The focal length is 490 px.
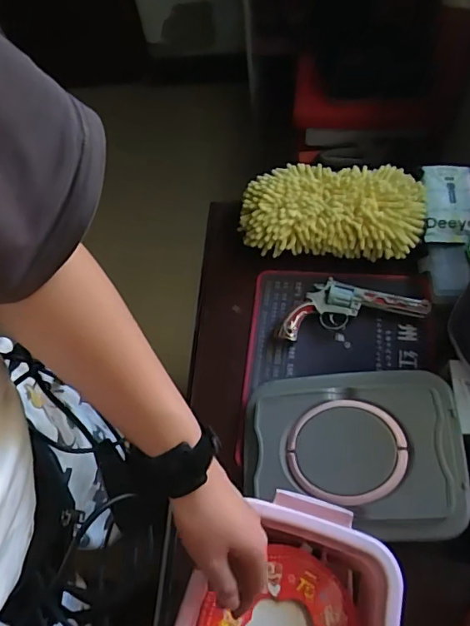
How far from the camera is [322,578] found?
478mm

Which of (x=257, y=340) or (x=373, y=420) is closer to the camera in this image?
(x=373, y=420)

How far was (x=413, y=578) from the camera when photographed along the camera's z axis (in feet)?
1.934

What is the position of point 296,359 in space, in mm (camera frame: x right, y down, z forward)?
(85, 64, 679)

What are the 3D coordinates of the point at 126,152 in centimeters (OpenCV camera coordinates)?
(-37.1, -54.7, 167.7)

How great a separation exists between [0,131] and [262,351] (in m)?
0.482

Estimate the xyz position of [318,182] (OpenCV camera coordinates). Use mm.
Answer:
(123, -191, 720)

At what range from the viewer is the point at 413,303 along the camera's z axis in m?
0.672

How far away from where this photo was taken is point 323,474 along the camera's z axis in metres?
0.558

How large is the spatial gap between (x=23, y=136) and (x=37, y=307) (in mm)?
112

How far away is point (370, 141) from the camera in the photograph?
111.7cm

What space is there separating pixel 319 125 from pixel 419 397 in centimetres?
87.0

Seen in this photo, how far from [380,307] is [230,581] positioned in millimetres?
415

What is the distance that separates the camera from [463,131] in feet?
3.422

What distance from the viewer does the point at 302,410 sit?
1.948 ft

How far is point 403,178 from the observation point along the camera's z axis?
0.710 m

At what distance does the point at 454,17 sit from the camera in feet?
3.028

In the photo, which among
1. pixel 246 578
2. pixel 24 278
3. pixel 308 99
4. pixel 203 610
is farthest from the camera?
pixel 308 99

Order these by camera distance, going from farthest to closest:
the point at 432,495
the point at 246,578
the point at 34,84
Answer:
the point at 432,495
the point at 246,578
the point at 34,84

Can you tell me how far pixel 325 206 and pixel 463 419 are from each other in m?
0.336

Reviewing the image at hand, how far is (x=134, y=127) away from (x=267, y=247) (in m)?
1.145

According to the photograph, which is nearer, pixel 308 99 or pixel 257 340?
pixel 257 340

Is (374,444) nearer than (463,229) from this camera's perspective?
Yes
